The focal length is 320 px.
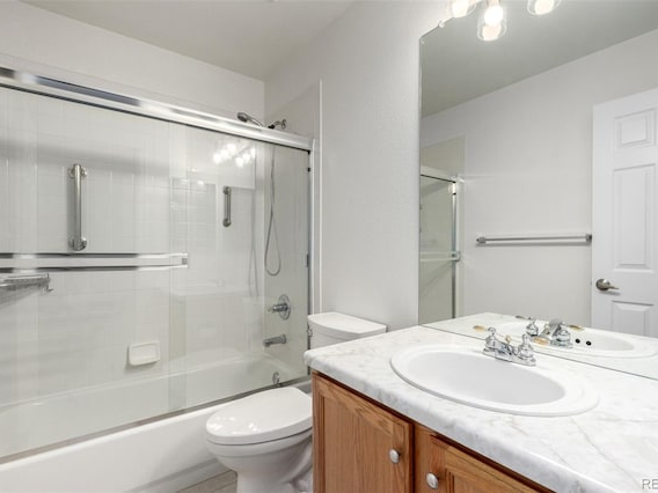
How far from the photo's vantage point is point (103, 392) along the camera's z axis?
187 cm

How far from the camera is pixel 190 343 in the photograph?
6.90 feet

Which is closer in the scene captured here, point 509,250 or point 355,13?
point 509,250

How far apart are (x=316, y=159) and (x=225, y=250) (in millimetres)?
889

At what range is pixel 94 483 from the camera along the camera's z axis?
1.40m

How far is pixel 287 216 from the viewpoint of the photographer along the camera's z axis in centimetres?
223

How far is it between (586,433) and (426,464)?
11.9 inches

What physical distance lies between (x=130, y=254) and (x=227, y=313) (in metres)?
0.69

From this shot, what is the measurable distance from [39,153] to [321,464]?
213cm

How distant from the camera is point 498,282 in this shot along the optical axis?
3.64 feet

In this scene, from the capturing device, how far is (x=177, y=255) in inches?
81.5

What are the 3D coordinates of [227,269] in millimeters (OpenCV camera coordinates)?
(-695, 155, 2274)

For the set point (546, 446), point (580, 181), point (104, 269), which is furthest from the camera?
point (104, 269)

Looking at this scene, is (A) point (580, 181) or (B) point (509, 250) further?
(B) point (509, 250)

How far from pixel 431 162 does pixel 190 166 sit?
4.73 ft

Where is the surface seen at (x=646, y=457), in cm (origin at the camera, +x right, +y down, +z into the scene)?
(48, 32, 47)

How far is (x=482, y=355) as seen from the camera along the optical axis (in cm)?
94

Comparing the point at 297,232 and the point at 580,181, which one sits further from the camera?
the point at 297,232

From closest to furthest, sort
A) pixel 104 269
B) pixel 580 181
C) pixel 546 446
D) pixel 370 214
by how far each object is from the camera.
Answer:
pixel 546 446 < pixel 580 181 < pixel 370 214 < pixel 104 269

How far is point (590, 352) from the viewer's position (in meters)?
0.88

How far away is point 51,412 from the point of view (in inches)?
67.7

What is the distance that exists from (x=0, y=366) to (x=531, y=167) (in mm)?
2597

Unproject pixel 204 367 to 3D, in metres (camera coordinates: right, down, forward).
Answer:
(-0.77, 0.75, 2.06)
